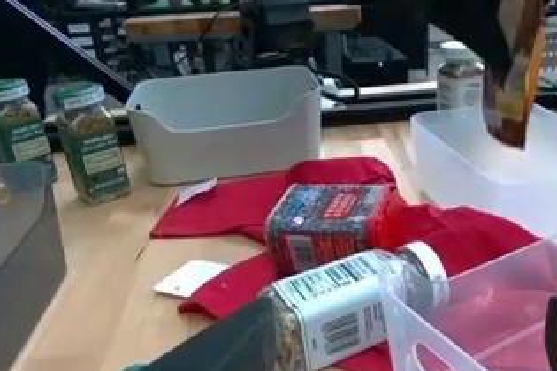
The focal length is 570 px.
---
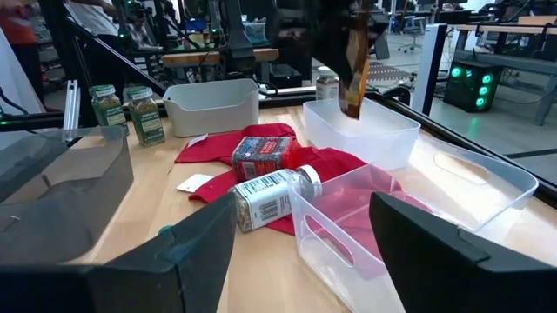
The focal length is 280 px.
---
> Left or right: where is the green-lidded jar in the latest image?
left
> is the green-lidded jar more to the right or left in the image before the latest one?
left
